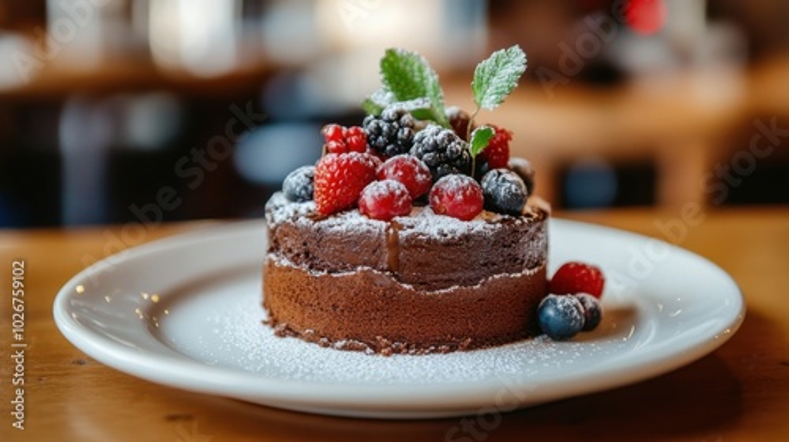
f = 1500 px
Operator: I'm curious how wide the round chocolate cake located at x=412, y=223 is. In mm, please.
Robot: 84 mm
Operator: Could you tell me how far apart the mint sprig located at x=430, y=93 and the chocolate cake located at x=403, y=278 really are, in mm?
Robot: 66 mm
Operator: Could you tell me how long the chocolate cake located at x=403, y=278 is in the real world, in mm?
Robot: 88 mm
